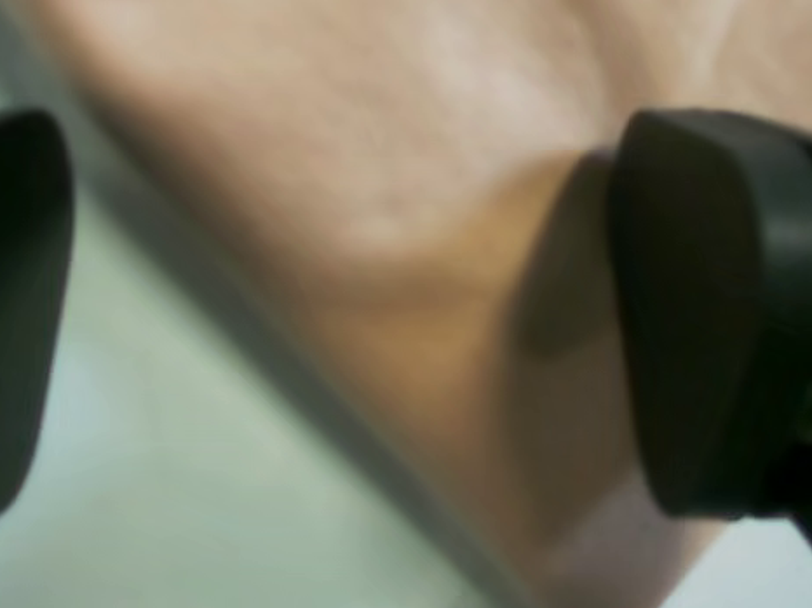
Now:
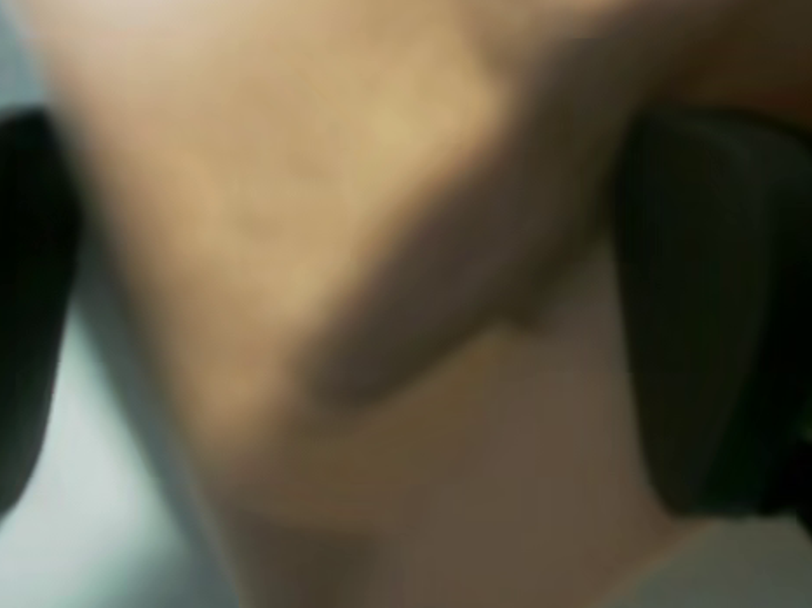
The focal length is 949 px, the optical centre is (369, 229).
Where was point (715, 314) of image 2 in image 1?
on the gripper
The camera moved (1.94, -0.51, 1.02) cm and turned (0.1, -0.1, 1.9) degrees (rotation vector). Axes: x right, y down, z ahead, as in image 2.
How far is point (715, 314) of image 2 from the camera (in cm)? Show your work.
Same point in image 1: it moves with the camera, so can't triangulate
Estimated depth ≈ 7.7 cm
